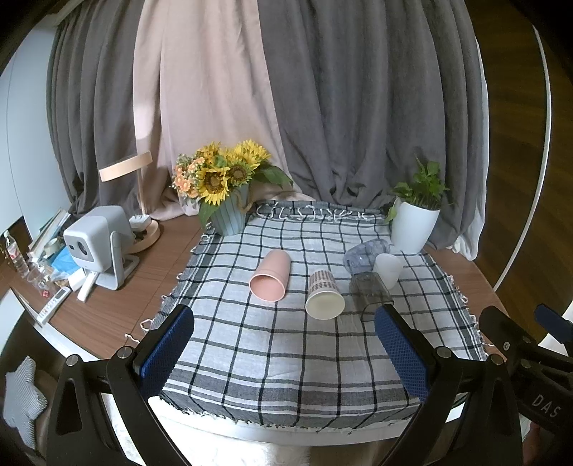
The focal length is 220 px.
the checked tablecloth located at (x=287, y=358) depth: 34 cm
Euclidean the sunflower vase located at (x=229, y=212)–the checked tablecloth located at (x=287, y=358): 43 cm
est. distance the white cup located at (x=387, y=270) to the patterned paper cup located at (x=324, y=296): 16 cm
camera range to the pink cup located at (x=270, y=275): 42 cm
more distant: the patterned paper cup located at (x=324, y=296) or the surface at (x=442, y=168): the surface at (x=442, y=168)
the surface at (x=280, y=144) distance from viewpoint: 70 cm
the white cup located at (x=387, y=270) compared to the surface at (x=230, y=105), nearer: the white cup located at (x=387, y=270)
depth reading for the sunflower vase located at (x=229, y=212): 61 cm
